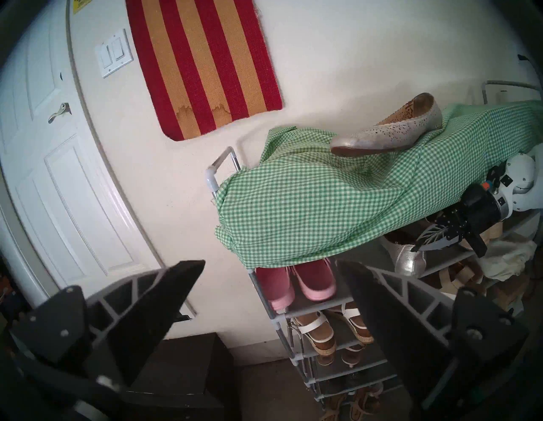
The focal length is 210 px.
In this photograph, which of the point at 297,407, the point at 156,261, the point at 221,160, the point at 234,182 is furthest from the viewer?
the point at 297,407

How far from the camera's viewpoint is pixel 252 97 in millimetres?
540

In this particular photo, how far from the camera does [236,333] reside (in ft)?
2.925

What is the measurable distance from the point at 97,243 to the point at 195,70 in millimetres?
806

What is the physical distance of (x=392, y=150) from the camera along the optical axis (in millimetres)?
280

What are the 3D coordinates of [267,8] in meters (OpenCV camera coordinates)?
(-0.007, -0.532, 0.460)

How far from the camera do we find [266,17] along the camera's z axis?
46.9 centimetres

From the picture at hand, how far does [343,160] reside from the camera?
0.360 meters

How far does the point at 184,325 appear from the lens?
871 mm

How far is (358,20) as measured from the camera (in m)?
0.469

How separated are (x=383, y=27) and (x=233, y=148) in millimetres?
559

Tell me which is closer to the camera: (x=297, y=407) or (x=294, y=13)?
(x=294, y=13)

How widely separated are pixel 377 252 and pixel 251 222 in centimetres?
38.4

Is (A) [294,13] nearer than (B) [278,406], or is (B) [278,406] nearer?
(A) [294,13]

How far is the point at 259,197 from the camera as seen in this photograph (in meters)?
0.294

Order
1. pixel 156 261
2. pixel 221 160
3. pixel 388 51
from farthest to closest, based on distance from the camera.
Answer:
pixel 156 261 > pixel 388 51 > pixel 221 160

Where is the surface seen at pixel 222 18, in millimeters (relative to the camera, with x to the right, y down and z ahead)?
(-124, -501, 461)

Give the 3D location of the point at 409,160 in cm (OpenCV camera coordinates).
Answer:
(20.1, -7.0, 27.8)

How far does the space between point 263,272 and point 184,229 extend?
0.348m

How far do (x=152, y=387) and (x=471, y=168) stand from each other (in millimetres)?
1186

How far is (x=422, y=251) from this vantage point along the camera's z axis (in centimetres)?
37.0

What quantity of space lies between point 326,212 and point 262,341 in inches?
35.45

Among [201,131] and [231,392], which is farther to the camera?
[231,392]
